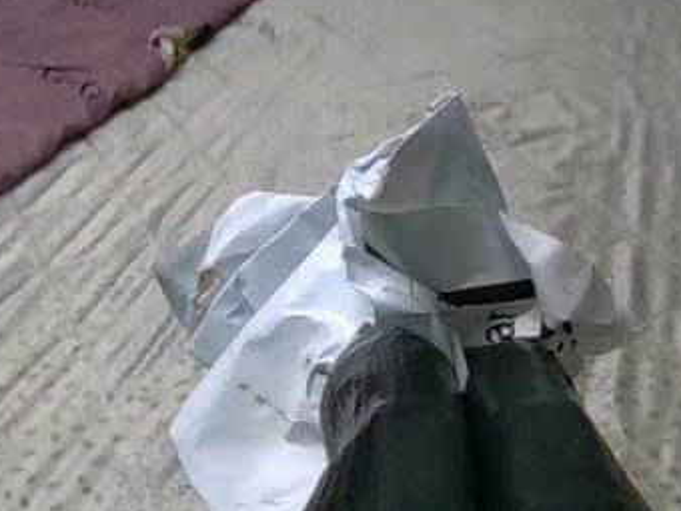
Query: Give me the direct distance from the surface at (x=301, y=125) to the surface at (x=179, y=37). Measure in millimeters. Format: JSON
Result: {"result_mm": 249}
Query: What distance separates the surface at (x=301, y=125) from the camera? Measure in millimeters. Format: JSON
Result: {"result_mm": 916}
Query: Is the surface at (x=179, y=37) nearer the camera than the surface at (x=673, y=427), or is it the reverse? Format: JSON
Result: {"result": "surface at (x=673, y=427)"}
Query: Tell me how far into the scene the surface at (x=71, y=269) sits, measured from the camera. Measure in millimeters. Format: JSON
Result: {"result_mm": 707}
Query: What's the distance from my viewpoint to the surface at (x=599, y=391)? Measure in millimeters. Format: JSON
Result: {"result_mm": 574}
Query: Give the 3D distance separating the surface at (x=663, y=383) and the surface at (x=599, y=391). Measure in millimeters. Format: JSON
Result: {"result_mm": 51}
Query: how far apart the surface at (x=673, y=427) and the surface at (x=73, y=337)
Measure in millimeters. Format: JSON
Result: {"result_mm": 450}
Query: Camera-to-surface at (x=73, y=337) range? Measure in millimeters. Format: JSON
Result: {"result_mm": 636}
